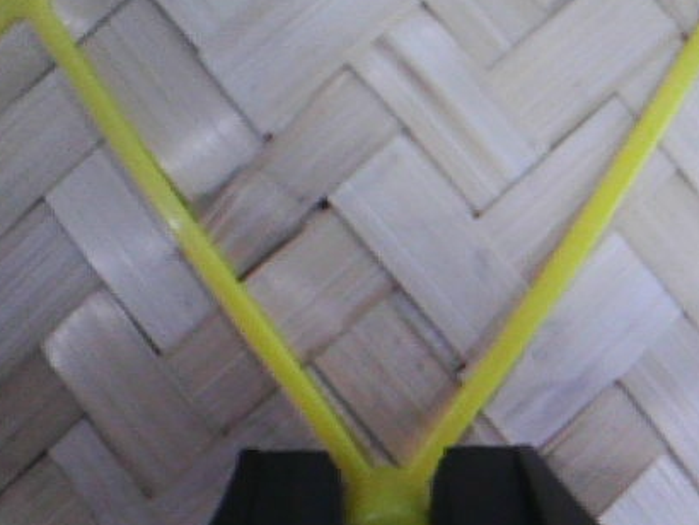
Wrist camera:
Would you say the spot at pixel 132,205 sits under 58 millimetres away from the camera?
Nope
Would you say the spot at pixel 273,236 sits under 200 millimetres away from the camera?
Yep
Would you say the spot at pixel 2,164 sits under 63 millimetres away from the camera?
Nope
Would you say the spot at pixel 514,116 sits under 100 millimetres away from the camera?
Nope
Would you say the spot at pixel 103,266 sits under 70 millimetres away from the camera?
Nope
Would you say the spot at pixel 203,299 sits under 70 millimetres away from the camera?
Nope
